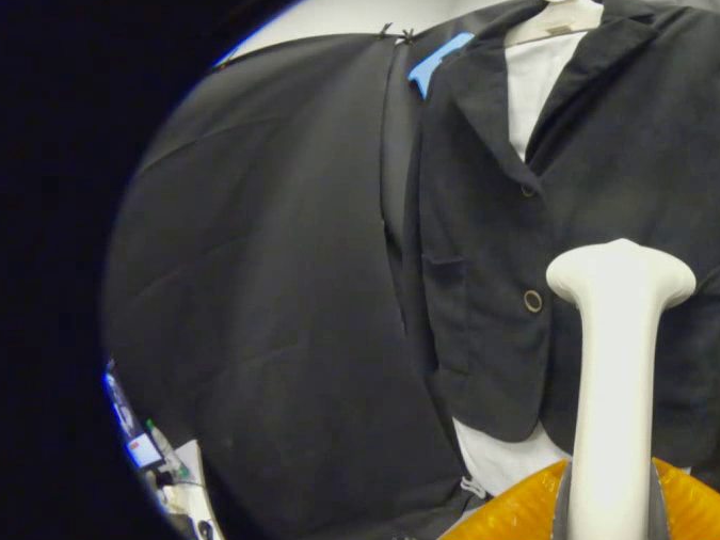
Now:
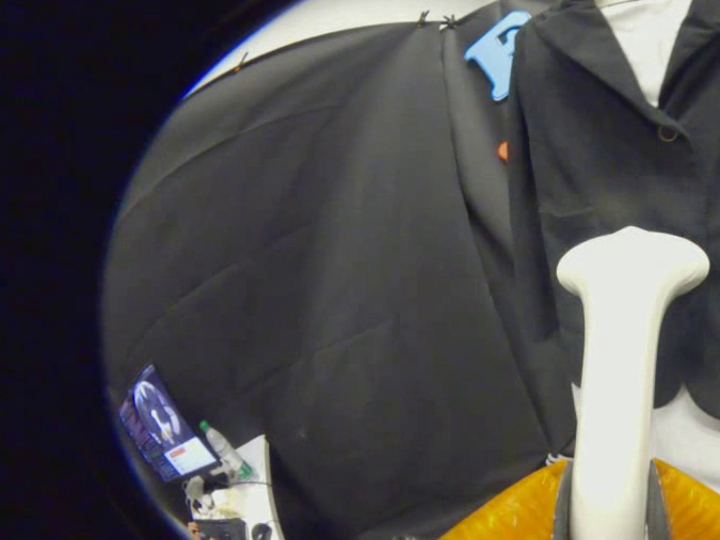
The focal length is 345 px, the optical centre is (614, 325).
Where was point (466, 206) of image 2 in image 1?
[385, 231]
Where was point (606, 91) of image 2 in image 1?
[479, 144]
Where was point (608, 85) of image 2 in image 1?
[480, 139]
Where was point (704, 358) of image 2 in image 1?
[553, 401]
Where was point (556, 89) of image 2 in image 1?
[446, 135]
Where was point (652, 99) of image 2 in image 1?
[520, 152]
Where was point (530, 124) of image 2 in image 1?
[423, 168]
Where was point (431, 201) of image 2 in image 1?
[354, 223]
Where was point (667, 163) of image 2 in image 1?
[522, 217]
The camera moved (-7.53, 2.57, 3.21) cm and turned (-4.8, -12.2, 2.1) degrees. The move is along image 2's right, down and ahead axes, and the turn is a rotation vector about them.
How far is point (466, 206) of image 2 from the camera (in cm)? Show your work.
In image 1: (385, 231)
Lens distortion: too large to triangulate
Depth by eye: about 97.3 cm
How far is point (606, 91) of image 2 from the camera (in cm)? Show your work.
In image 1: (479, 144)
Lens distortion: too large to triangulate
Depth by eye: about 26.0 cm
